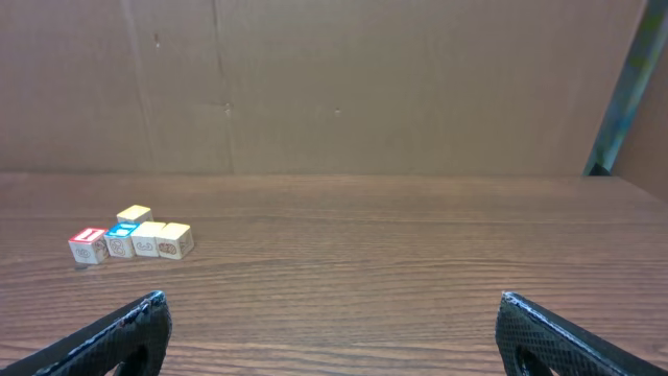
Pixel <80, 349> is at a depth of 63mm.
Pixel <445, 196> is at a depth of 560mm.
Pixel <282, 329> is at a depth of 315mm.
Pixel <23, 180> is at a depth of 608mm.
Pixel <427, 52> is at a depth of 553mm.
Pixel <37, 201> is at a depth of 534mm.
